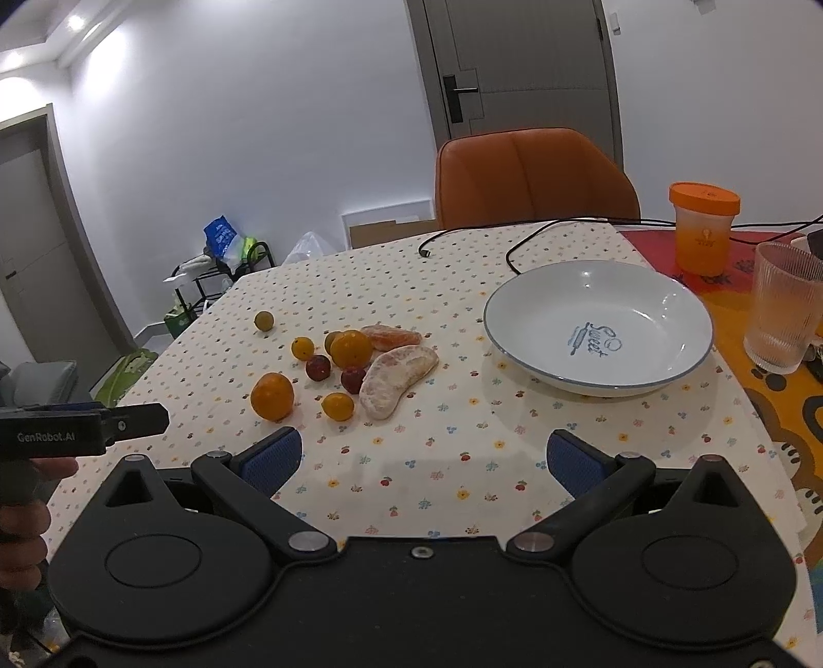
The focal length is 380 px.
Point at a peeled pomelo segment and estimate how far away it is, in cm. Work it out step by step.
Pixel: (398, 367)
Opposite edges: (375, 360), (407, 389)
Apparent span = √((407 − 375)² + (389 − 360)²) = 43 px
True span ≈ 3.8 cm
Depth = focal length × true span ÷ apparent span = 380 × 3.8 ÷ 43 = 33.6 cm
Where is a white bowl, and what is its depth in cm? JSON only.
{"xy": [595, 328], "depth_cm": 33.8}
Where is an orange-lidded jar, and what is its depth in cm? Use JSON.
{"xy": [707, 209], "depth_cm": 34.1}
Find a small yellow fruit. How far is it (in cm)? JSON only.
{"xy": [338, 404], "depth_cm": 30.0}
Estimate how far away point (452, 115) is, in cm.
152.0
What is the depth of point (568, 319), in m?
0.357
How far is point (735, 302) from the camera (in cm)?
33.7
